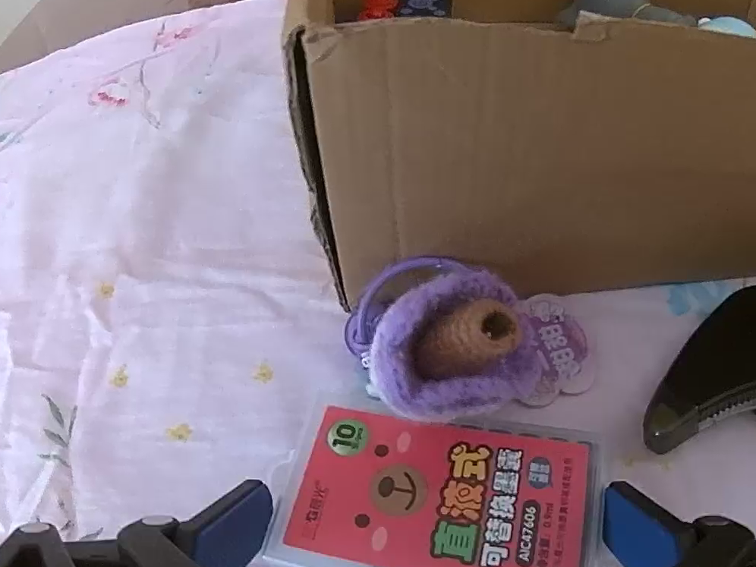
### Were the cardboard box at (606, 153) exchanged with an item placed at the very middle of the picture, in which direction, right or left, would the cardboard box at (606, 153) be carried?
left

### Where should a text box go to avoid covering the cardboard box at (606, 153), right or left?
left

